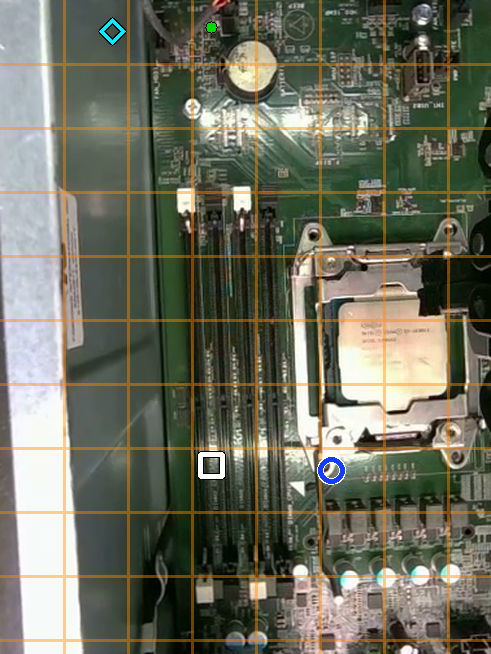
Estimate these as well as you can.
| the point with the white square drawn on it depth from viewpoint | 0.21 m |
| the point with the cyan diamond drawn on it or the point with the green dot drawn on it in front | the point with the cyan diamond drawn on it |
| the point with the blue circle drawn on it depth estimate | 0.21 m |
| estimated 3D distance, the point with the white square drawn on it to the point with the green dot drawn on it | 0.18 m |
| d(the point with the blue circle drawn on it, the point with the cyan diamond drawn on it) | 0.17 m |
